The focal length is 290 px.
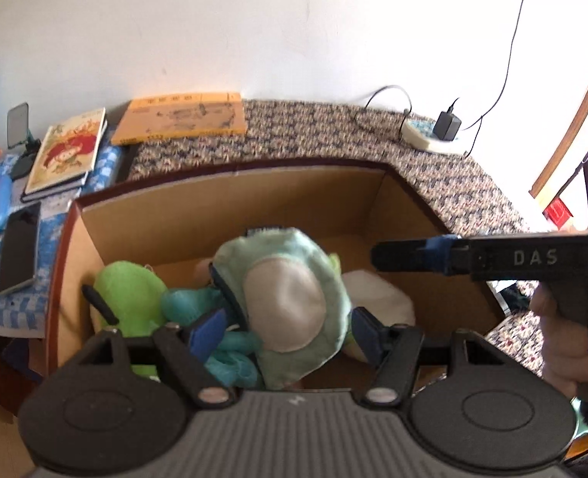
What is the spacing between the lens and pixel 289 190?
290mm

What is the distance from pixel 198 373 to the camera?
0.227 ft

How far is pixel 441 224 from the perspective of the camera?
0.798ft

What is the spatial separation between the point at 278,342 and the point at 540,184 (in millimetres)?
1720

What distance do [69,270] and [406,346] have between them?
22.4 cm

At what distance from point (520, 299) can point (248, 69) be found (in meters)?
0.687

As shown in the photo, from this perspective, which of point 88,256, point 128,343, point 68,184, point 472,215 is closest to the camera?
point 128,343

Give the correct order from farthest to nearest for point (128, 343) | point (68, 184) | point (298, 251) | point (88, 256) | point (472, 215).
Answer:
point (472, 215) > point (68, 184) > point (88, 256) > point (298, 251) > point (128, 343)

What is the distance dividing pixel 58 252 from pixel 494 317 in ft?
1.122

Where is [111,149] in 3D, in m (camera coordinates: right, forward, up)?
(-0.339, 0.434, 0.166)

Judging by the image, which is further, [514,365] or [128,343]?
[128,343]

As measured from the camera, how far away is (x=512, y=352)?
10.99 inches

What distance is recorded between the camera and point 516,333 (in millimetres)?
299

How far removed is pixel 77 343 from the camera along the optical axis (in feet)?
0.503

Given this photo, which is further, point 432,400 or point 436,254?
point 436,254

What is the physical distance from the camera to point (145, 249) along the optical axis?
0.266 metres

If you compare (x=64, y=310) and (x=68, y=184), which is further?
(x=68, y=184)

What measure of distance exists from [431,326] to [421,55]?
2.266 ft

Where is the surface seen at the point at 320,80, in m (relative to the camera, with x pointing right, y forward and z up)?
(0.063, 0.614, 0.382)

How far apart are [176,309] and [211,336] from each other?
0.068 m

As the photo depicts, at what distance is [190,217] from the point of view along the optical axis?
26.6 cm

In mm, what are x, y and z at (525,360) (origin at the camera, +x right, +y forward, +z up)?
(320, 270, -167)

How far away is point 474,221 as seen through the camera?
444mm
